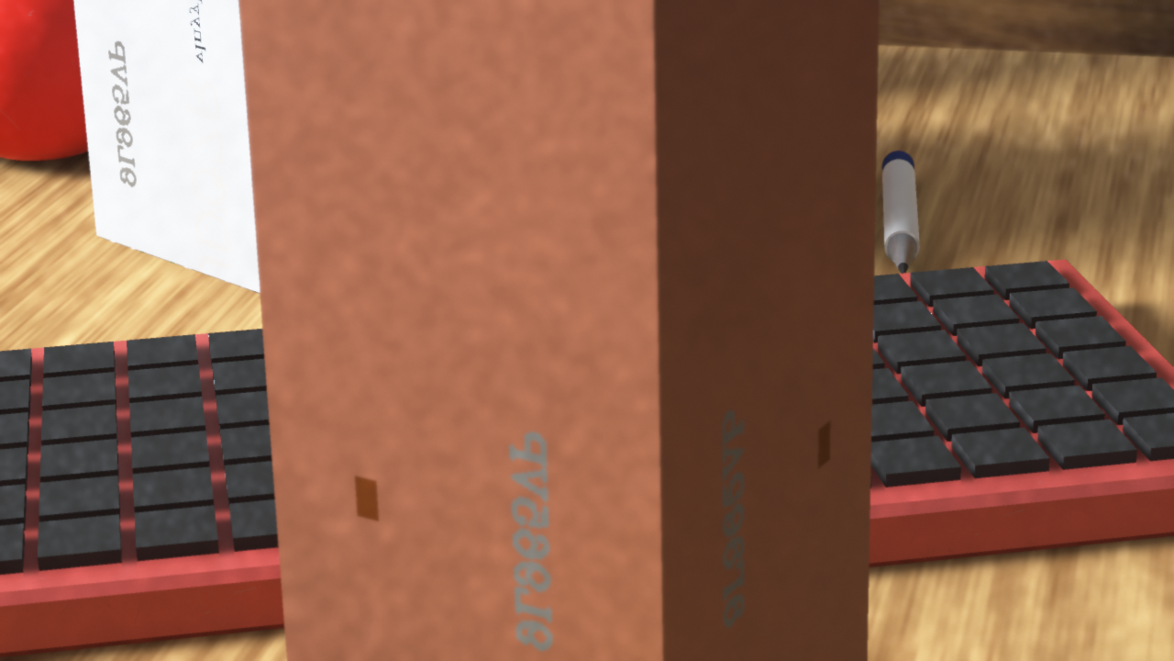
Prompt: Which is nearer to the camera, would you say: the spot at column 856, row 557 or the spot at column 204, row 321?
Response: The spot at column 856, row 557

Prompt: Which is nearer to the camera, would you say: the pen located at column 900, row 209 or the spot at column 426, row 61?
Response: The spot at column 426, row 61

Prompt: Which is nearer to the camera, would you say: the spot at column 374, row 461 or the spot at column 14, row 231?
Response: The spot at column 374, row 461

Prompt: Which is nearer to the camera, would you say: the spot at column 229, row 277 or the spot at column 925, row 465?
Response: The spot at column 925, row 465

Prompt: How far is the spot at column 14, row 231 located from the pen located at column 900, row 209? Round it. Say it as you would aloud.
Response: Twenty-five centimetres

Prompt: Tell me how far it is between the spot at column 925, row 465 and the spot at column 426, row 61. Round it. Say it as you would aloud.
Response: Twenty-two centimetres

